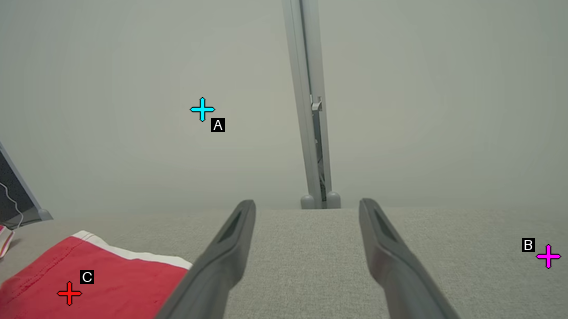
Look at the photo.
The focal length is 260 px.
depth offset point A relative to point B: 450 millimetres
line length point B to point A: 712 millimetres
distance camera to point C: 229 millimetres
